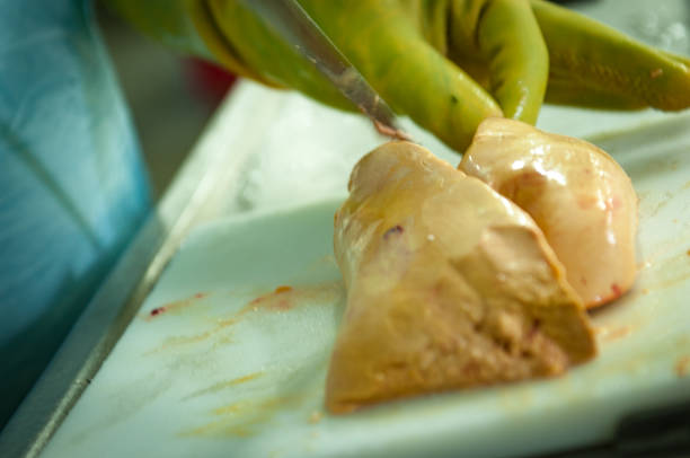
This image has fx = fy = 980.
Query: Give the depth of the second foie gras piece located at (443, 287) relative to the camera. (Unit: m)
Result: 0.346 m
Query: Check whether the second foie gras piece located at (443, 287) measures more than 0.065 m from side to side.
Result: yes
